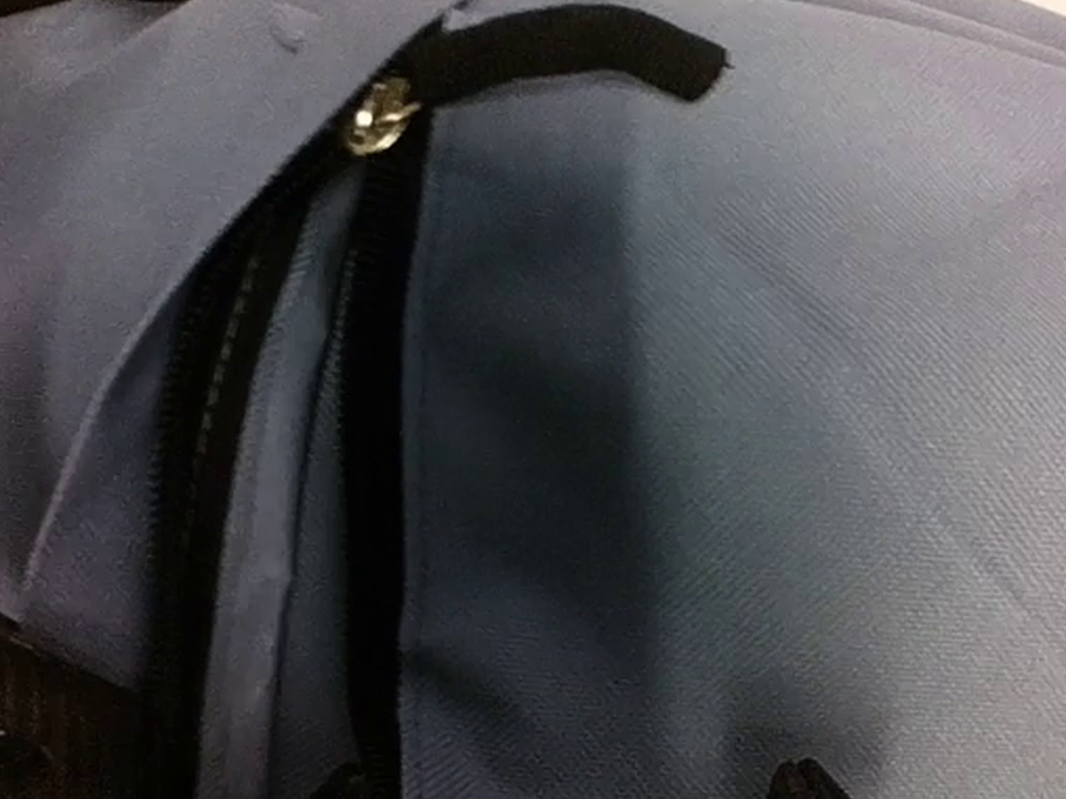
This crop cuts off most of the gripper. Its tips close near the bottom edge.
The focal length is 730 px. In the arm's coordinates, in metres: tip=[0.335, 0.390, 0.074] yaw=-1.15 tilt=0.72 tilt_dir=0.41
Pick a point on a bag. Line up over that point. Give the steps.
Bag: pixel (551, 394)
Going straight down, the gripper lands at: (602, 795)
Offset right in the image ≈ -0.007 m
Offset up in the image ≈ 0.059 m
Image right, in the arm's axes = (cos(yaw), sin(yaw)) = (cos(-1.15), sin(-1.15)) = (0.408, -0.913)
Image up, in the arm's axes = (-sin(yaw), cos(yaw)) = (0.913, 0.408)
Move = offset right × image right + offset up × image up = -0.007 × (0.408, -0.913) + 0.059 × (0.913, 0.408) = (0.051, 0.030) m
Goal = tip + move = (0.335, 0.390) + (0.051, 0.030) = (0.386, 0.420) m
Distance to move = √(0.051² + 0.030²) = 0.059 m
Lined up before moving (within 0.02 m)? 0.059 ≥ 0.02, so no
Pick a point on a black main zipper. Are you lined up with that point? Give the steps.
Black main zipper: pixel (444, 68)
Going straight down, the gripper lands at: (602, 795)
Offset right in the image ≈ -0.026 m
Offset up in the image ≈ 0.116 m
Image right, in the arm's axes = (cos(yaw), sin(yaw)) = (cos(-1.15), sin(-1.15)) = (0.408, -0.913)
Image up, in the arm's axes = (-sin(yaw), cos(yaw)) = (0.913, 0.408)
Move = offset right × image right + offset up × image up = -0.026 × (0.408, -0.913) + 0.116 × (0.913, 0.408) = (0.095, 0.071) m
Goal = tip + move = (0.335, 0.390) + (0.095, 0.071) = (0.430, 0.461) m
Distance to move = √(0.095² + 0.071²) = 0.119 m
Lined up (within 0.02 m)? 0.119 ≥ 0.02, so no
